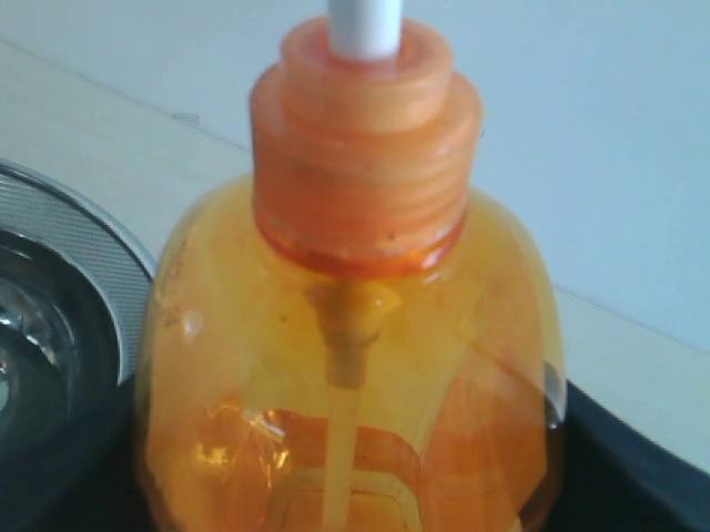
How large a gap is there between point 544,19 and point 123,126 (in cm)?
30.3

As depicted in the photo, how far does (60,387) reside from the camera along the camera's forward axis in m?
0.23

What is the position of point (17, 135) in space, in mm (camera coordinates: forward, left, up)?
(365, 223, 72)

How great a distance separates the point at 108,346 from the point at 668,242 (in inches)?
15.77

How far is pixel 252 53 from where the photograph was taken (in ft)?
1.28

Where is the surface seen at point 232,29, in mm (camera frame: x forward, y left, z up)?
(382, 84, 149)

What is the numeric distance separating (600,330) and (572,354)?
0.05 metres

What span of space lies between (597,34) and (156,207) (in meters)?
0.30

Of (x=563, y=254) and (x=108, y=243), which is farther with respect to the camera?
(x=563, y=254)

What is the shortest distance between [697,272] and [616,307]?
0.07 metres

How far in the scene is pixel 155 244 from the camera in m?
0.35

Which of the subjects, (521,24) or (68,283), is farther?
(521,24)

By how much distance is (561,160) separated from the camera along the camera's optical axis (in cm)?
39.7

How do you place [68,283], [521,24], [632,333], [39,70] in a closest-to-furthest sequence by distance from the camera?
[68,283] → [521,24] → [39,70] → [632,333]

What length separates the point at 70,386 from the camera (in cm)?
22.9

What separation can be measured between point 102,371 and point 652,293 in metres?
0.43

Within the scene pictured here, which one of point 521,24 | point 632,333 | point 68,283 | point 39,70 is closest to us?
point 68,283

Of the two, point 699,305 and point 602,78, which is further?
point 699,305

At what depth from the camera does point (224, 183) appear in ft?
1.34

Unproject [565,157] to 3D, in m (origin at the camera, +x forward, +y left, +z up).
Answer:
(0.396, -0.152, 0.062)

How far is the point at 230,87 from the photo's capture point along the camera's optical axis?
1.353ft

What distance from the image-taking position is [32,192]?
25.1 centimetres

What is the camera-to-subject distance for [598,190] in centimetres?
40.7
